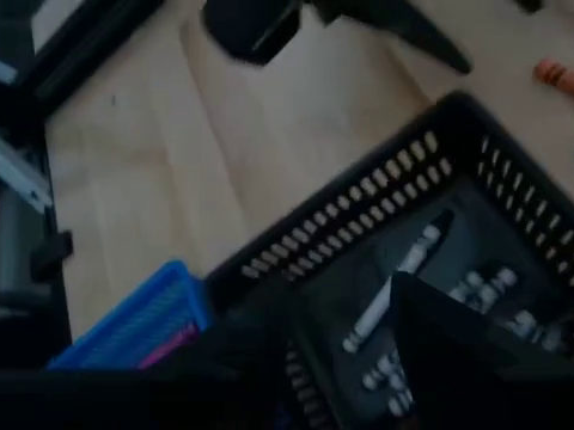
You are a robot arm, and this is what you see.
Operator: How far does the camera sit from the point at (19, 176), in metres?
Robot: The camera is 0.389m from the point at (19, 176).
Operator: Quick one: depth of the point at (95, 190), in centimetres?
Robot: Roughly 36.3cm from the viewpoint.
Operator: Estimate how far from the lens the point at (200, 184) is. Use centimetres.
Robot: The point at (200, 184) sits about 29.4cm away.
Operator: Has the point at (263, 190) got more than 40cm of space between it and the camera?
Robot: no
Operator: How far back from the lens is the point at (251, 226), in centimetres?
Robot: Close to 25.9cm.
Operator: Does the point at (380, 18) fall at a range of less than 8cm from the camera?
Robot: no
